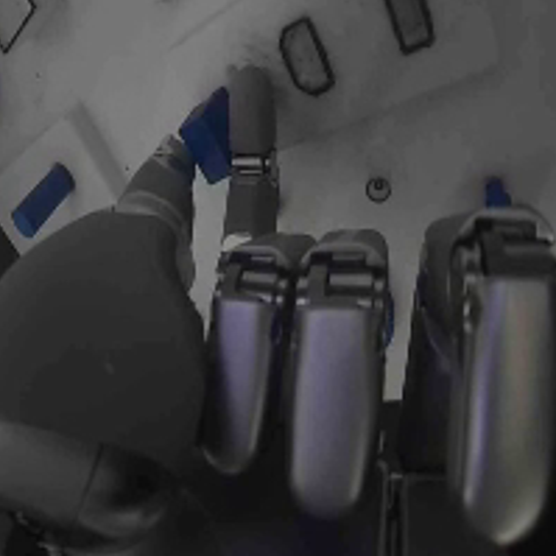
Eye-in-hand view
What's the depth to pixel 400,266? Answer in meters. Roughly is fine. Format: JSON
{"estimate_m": 0.18}
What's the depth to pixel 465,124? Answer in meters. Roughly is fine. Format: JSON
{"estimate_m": 0.13}
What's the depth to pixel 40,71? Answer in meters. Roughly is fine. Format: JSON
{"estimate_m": 0.17}
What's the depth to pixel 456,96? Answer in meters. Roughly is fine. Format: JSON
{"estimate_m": 0.13}
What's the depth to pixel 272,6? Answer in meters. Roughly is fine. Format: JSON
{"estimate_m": 0.12}
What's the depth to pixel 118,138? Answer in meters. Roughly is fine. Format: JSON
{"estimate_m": 0.18}
